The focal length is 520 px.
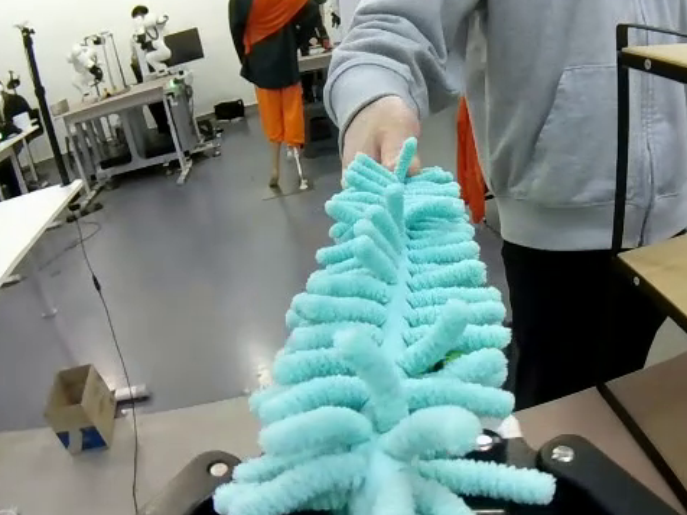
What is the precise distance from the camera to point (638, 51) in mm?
318

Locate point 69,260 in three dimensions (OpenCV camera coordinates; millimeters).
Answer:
(-1933, 38, 3357)

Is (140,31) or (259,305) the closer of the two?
(259,305)

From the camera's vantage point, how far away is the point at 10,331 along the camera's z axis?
8.550 feet

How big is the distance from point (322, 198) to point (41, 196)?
2.171m

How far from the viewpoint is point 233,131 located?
578.4 cm

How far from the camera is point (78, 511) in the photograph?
4.747 ft

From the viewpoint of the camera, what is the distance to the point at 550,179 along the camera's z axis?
625 millimetres

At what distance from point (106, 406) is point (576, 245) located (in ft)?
5.825

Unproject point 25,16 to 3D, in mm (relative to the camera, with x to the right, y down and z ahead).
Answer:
(-3928, -2889, 5082)

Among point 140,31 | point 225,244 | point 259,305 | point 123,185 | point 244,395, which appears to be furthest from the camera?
point 123,185

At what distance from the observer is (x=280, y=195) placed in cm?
371.2

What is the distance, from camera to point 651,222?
65.4cm

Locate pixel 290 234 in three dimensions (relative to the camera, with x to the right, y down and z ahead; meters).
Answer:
(-0.314, -0.136, 3.106)

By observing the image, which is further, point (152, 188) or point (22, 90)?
point (22, 90)

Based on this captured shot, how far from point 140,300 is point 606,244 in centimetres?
255.7

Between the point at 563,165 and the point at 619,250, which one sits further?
the point at 563,165

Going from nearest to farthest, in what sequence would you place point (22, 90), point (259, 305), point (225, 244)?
1. point (259, 305)
2. point (225, 244)
3. point (22, 90)

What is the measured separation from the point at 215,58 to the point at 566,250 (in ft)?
19.787

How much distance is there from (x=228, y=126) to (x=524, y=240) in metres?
5.876

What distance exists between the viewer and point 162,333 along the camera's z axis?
2.402 metres

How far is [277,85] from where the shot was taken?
3.366 m

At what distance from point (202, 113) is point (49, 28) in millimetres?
2285
